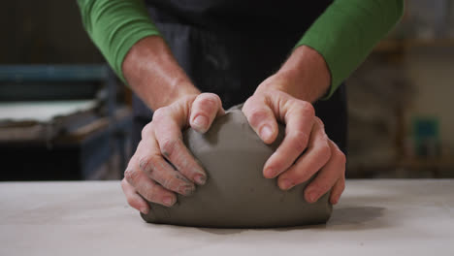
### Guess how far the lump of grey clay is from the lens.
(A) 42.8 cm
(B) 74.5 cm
B

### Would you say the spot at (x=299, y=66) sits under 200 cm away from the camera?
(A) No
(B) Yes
B

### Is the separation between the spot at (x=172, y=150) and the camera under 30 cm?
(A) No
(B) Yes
A

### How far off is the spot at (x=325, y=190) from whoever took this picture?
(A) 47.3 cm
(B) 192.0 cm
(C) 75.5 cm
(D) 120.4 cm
C

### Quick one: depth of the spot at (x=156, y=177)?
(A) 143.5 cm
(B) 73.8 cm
B

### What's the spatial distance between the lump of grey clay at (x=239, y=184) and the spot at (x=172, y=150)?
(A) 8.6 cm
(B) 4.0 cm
A

